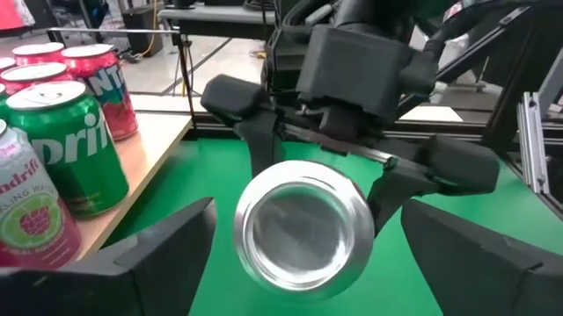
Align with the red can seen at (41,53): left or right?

left

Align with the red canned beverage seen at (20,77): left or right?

left

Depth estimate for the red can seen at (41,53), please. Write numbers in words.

thirty-five centimetres

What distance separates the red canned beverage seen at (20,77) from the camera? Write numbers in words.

twenty-eight centimetres

